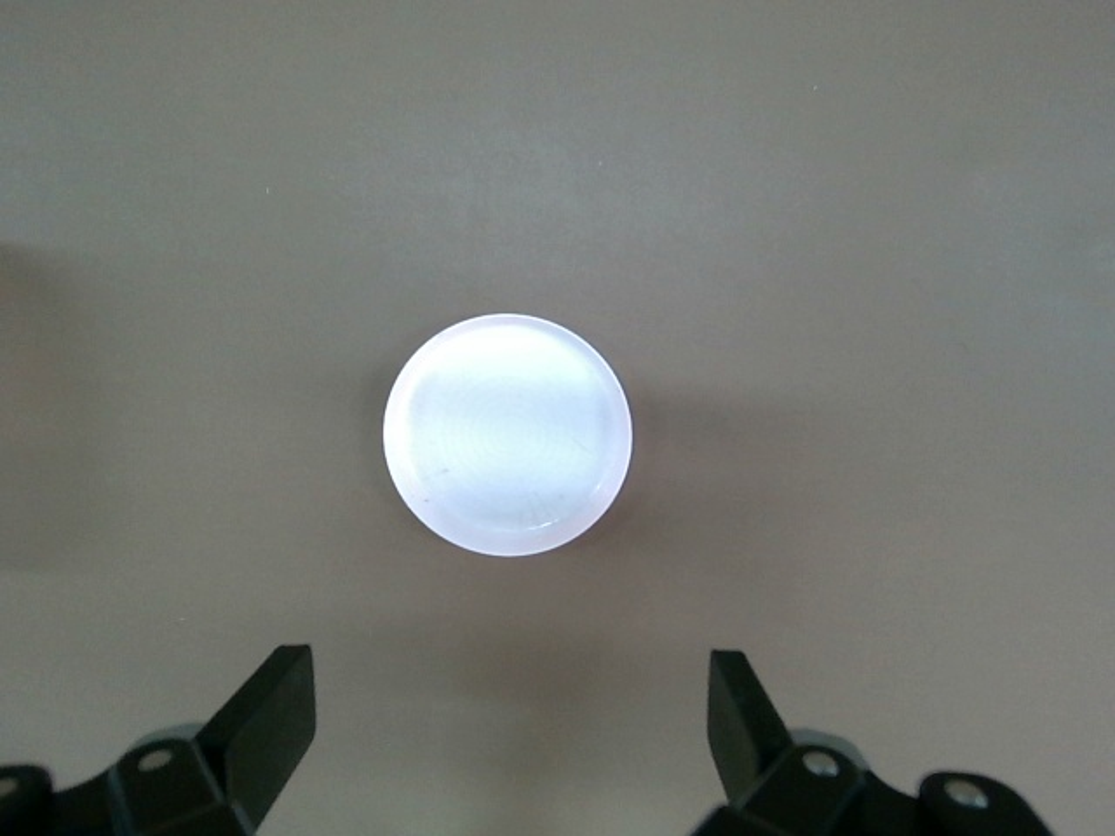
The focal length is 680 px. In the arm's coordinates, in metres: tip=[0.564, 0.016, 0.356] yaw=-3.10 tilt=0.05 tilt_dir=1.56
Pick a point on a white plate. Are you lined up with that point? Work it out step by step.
White plate: pixel (507, 434)
Spot straight below the gripper: (544, 420)
Error right in the image ≈ -0.027 m
Error up in the image ≈ -0.011 m
Image right, in the arm's axes = (cos(yaw), sin(yaw)) = (cos(-3.10), sin(-3.10)) = (-0.999, -0.042)
Image up, in the arm's axes = (-sin(yaw), cos(yaw)) = (0.042, -0.999)
Move = error right · image right + error up · image up = -0.027 · (-0.999, -0.042) + (-0.011) · (0.042, -0.999) = (0.027, 0.012) m
New position = tip + move = (0.564, 0.016) + (0.027, 0.012) = (0.591, 0.028) m
Length of the move = √(0.027² + 0.012²) = 0.030 m
Lined up (within 0.02 m)? 0.030 ≥ 0.02, so no
